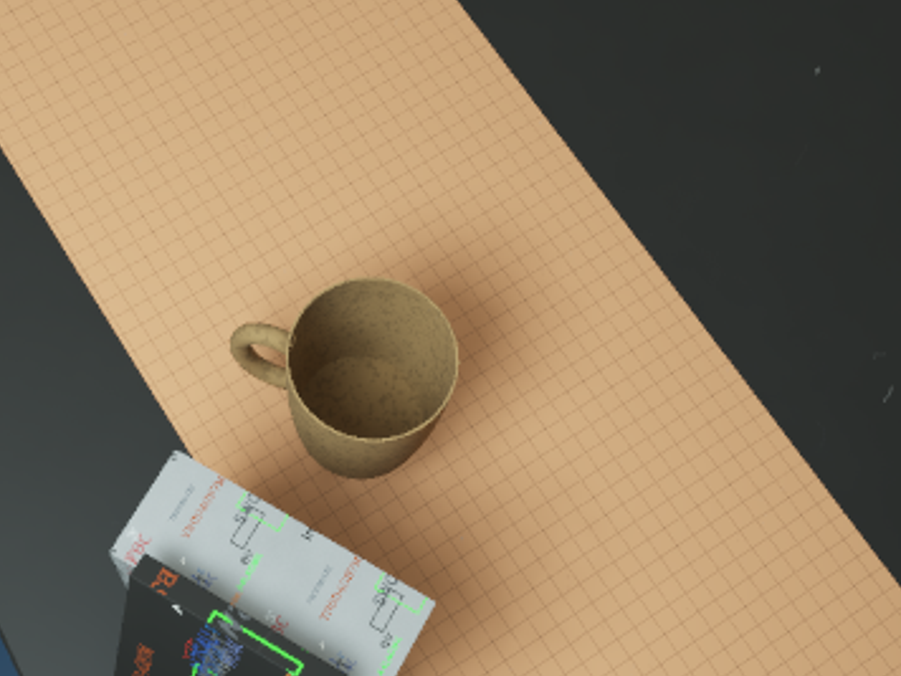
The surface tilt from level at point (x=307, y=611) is 0°.
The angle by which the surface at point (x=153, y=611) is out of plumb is 15°.
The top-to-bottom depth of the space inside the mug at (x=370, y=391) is 90mm.
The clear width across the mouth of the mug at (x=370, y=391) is 72mm.
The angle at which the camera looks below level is 70°.
